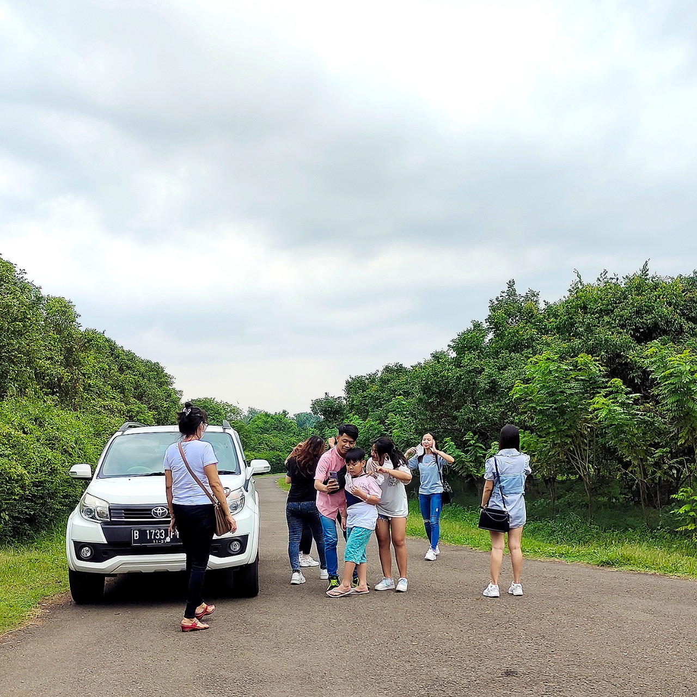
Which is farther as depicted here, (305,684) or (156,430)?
(156,430)

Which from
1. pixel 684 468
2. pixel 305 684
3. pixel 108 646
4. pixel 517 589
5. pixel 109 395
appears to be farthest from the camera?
pixel 109 395

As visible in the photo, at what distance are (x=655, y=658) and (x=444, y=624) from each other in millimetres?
1824

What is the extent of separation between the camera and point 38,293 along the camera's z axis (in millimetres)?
25578

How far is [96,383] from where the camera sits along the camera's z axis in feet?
105

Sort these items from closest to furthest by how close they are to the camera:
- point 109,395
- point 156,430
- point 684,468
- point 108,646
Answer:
1. point 108,646
2. point 156,430
3. point 684,468
4. point 109,395

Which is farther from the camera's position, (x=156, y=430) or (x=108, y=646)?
(x=156, y=430)

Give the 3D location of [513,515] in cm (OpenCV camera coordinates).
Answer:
(177, 180, 765)

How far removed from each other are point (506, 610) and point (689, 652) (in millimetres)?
1930

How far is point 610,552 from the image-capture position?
1099cm

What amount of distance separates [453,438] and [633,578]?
1263 cm

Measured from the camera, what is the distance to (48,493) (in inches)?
534

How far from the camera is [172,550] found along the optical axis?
23.8 ft

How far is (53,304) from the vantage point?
104ft

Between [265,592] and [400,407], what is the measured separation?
2308cm

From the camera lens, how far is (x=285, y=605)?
24.3ft

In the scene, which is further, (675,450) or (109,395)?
(109,395)

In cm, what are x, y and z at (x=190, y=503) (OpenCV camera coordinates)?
(-143, 140, 641)

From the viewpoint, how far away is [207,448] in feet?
21.4

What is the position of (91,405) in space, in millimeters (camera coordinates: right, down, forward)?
(-10796, 2393, 29922)

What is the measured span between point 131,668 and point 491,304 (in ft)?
73.0

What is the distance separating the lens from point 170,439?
9031 millimetres

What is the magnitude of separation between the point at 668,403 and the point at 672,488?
15.9 feet
